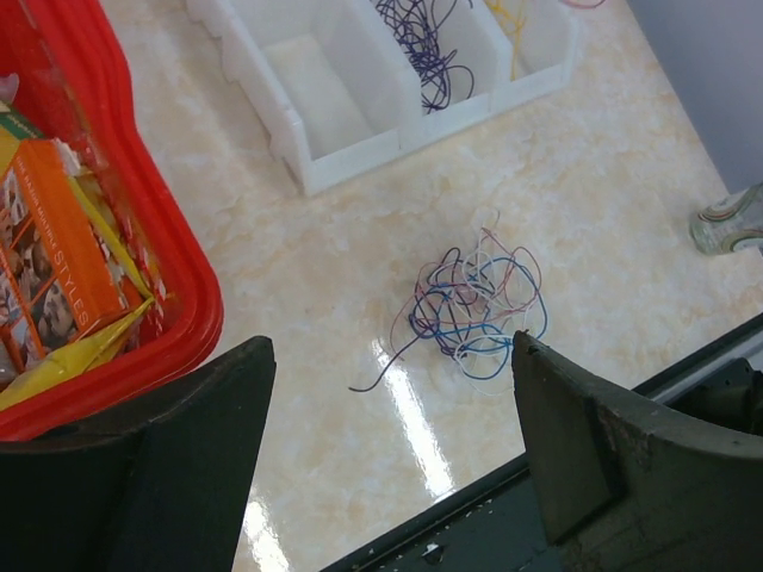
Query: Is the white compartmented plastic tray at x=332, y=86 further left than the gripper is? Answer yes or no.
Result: yes
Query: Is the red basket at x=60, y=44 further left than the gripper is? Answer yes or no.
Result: yes
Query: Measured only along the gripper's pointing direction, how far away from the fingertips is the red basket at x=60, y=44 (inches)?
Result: approximately 3.5 inches
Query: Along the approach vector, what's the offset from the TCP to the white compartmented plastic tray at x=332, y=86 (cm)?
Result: approximately 38.0 centimeters
